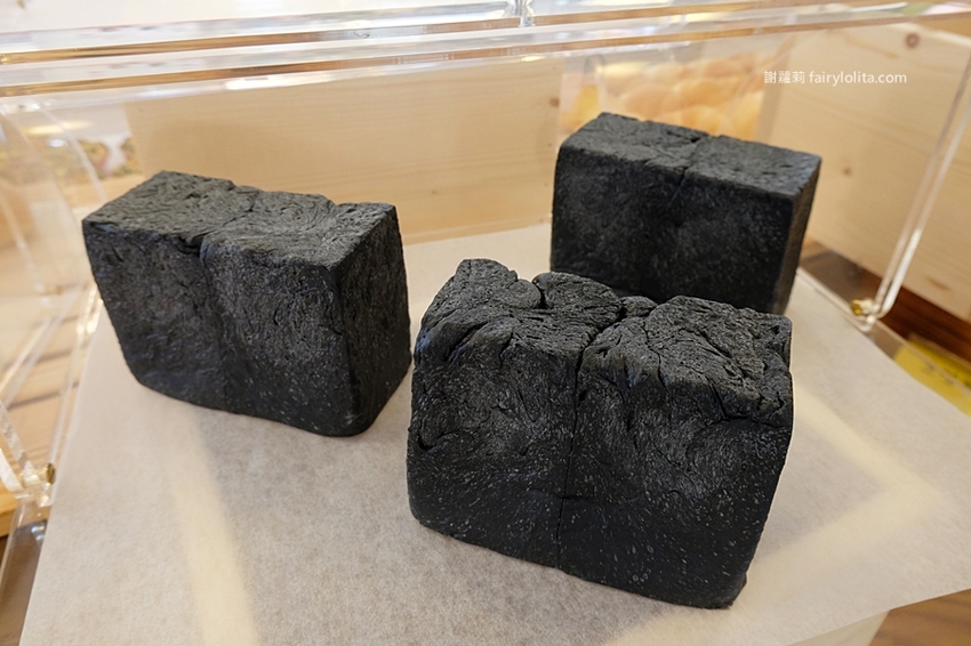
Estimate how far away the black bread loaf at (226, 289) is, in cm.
47.5
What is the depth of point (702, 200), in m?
0.51
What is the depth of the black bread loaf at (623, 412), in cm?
36.8
